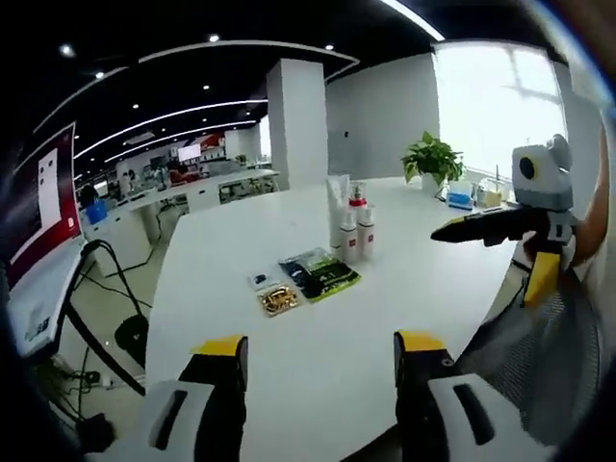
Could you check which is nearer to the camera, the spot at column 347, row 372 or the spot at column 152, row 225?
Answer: the spot at column 347, row 372
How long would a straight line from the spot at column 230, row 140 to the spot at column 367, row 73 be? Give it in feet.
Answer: 12.5 ft
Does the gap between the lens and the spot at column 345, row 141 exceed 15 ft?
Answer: no
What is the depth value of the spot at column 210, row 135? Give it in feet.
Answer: 14.1 ft
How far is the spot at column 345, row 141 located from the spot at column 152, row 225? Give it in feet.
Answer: 11.0 ft
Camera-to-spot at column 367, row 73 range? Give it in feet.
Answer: 7.6 ft
